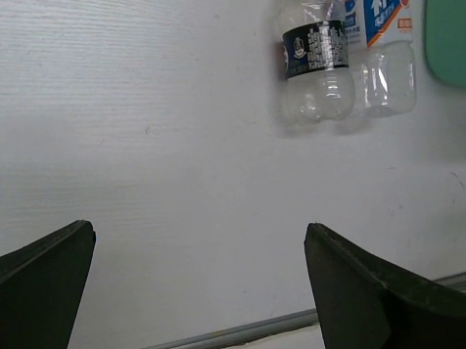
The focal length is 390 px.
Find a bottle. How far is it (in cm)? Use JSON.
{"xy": [319, 93], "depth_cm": 33.9}
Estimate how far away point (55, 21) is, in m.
0.290
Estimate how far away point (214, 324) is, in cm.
38.5
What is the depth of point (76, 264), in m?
0.133
